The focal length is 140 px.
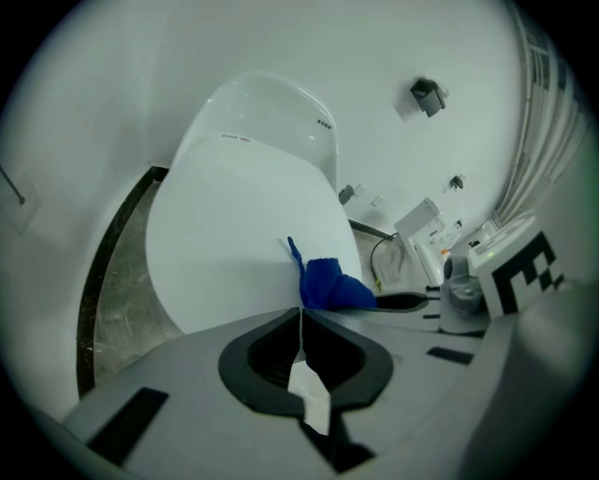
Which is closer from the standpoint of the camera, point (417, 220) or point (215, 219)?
point (215, 219)

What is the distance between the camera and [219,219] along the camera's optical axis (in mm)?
164

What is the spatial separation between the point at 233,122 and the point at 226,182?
0.654 feet

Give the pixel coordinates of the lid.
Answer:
[234, 234]

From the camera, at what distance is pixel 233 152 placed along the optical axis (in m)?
0.230

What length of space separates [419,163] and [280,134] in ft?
3.512

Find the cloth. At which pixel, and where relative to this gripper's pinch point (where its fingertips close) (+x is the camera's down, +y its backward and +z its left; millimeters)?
(330,285), offset (-11, -16, -21)

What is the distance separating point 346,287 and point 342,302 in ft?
0.048

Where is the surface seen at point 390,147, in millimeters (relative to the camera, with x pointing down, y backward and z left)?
(-552, -675, -547)

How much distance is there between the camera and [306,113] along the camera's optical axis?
12.31 inches

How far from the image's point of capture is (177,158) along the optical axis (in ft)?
0.584

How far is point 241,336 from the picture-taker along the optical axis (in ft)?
0.202

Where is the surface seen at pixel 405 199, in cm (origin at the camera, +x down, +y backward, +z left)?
(-36.9, -109.3, -97.2)

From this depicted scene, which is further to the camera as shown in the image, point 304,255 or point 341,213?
point 341,213

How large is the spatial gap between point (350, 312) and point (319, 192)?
0.270 meters

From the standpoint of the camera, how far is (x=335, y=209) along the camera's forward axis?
0.319m

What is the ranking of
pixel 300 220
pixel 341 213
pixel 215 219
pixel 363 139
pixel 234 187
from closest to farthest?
1. pixel 215 219
2. pixel 234 187
3. pixel 300 220
4. pixel 341 213
5. pixel 363 139

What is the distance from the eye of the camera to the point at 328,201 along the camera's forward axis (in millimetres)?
319

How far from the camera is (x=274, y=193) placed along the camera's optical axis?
9.30 inches
